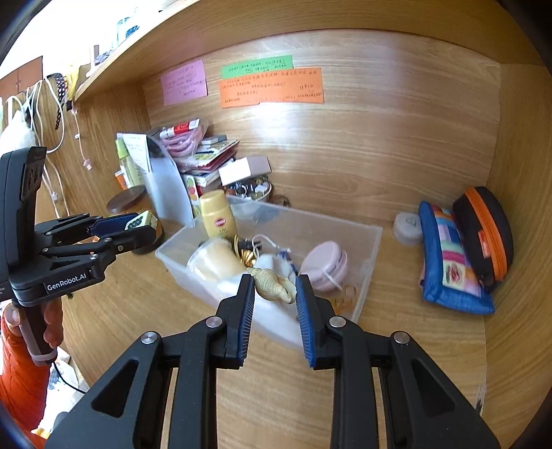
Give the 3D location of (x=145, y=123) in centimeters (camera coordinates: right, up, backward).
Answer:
(-35.4, 29.6, -46.2)

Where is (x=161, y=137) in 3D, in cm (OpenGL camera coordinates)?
(-23.8, 19.9, -38.1)

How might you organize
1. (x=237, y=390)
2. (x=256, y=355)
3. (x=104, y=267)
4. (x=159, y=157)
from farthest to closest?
1. (x=159, y=157)
2. (x=256, y=355)
3. (x=237, y=390)
4. (x=104, y=267)

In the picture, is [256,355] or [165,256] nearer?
[256,355]

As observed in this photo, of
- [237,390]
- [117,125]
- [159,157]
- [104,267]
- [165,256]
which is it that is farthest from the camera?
[117,125]

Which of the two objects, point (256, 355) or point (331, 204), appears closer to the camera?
point (256, 355)

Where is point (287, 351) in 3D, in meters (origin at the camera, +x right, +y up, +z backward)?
(0.017, -0.138, -0.215)

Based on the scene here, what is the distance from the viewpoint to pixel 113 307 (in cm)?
27.0

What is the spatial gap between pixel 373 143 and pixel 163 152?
0.366m

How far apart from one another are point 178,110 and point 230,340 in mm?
527

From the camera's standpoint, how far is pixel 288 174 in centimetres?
41.6

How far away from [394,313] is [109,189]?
25.00 inches

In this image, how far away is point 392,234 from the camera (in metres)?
0.345

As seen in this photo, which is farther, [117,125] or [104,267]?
[117,125]

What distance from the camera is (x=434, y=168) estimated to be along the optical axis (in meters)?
0.274

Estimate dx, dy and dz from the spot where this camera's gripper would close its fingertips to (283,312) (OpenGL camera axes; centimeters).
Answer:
(0.8, -3.7, -5.1)

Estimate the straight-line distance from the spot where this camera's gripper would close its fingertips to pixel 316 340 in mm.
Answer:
61

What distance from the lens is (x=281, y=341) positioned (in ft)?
0.699

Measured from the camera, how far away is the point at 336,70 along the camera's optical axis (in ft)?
0.843

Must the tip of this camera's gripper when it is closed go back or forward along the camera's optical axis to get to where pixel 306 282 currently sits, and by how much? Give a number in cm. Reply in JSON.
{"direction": "back", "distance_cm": 1.9}

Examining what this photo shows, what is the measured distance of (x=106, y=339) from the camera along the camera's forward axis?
220mm

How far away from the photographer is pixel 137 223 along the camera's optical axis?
0.573ft

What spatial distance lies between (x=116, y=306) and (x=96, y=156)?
13.98 inches

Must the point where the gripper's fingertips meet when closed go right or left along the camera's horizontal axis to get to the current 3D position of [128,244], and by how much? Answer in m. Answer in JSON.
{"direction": "left", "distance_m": 0.122}

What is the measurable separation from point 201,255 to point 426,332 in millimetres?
298

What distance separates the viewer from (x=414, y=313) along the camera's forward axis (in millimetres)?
221

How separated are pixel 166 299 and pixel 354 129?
1.334 feet
